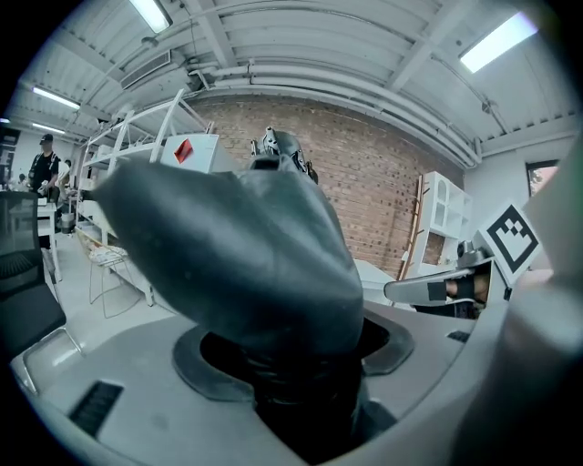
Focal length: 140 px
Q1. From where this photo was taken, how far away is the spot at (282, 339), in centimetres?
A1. 6.4 centimetres, roughly.

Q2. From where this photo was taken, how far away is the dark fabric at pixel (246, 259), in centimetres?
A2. 5.7 centimetres, roughly.

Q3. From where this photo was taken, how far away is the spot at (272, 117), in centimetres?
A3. 128.8 centimetres, roughly.

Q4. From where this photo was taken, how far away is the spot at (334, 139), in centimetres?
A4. 132.5 centimetres, roughly.

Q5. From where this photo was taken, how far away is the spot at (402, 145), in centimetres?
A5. 132.4 centimetres, roughly.

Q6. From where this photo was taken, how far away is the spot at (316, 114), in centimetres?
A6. 128.8 centimetres, roughly.

